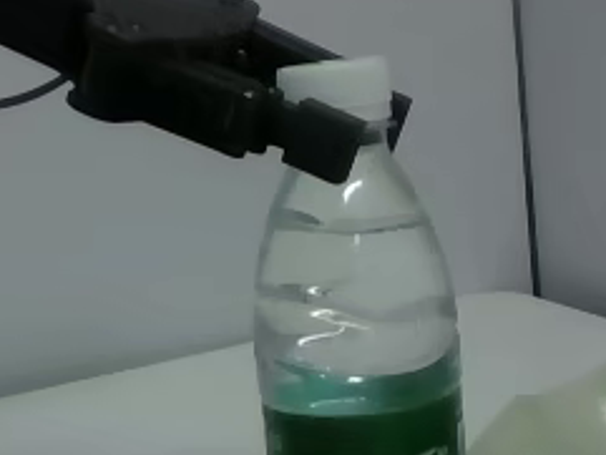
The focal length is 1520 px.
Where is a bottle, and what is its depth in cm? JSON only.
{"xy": [355, 287], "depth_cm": 42.4}
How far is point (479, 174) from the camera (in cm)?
91.5
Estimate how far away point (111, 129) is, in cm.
84.7
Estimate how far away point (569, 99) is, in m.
0.864
